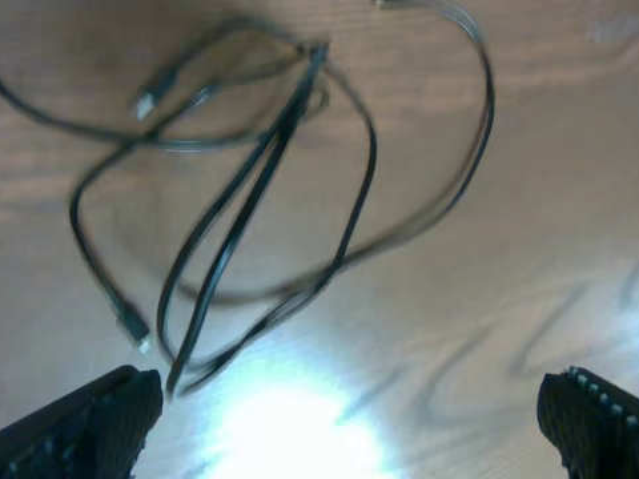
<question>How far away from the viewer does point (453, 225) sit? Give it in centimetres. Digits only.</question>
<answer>34.4</answer>
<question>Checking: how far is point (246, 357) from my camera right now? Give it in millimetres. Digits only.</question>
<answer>301</answer>
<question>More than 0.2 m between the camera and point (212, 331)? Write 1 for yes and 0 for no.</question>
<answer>1</answer>
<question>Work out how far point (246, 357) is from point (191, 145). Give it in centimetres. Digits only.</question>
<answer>14.7</answer>
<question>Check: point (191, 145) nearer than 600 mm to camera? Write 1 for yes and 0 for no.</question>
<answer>1</answer>
